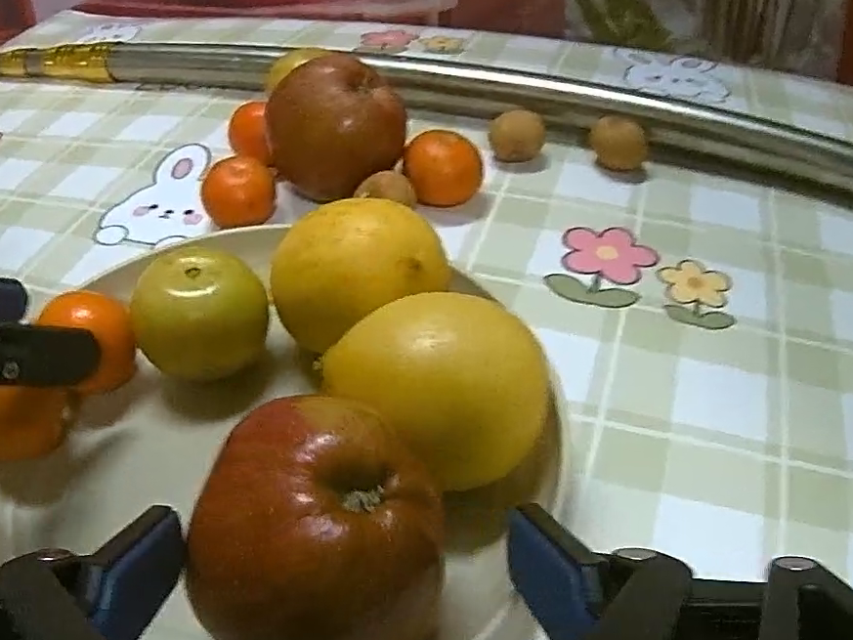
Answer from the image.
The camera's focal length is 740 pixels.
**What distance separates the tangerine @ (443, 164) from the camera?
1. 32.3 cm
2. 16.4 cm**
1

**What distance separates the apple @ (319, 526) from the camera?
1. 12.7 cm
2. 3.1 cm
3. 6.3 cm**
1

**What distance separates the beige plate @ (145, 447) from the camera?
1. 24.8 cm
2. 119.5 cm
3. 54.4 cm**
1

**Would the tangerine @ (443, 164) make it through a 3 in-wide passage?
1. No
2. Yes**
2

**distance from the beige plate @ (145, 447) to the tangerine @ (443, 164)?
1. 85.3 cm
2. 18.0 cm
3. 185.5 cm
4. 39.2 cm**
2

